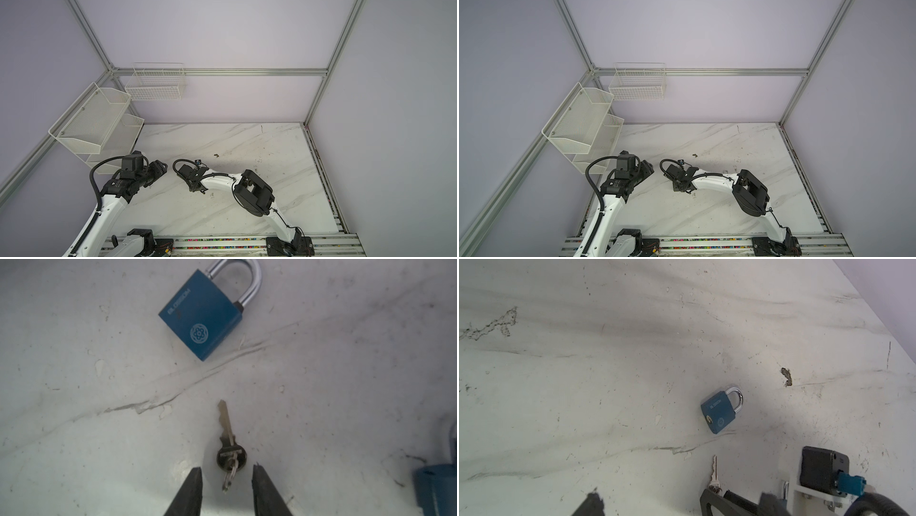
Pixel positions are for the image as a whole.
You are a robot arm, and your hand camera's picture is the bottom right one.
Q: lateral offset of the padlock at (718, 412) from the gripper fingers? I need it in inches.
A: right: 1.7
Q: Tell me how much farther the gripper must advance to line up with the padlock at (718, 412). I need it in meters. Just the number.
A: 0.187
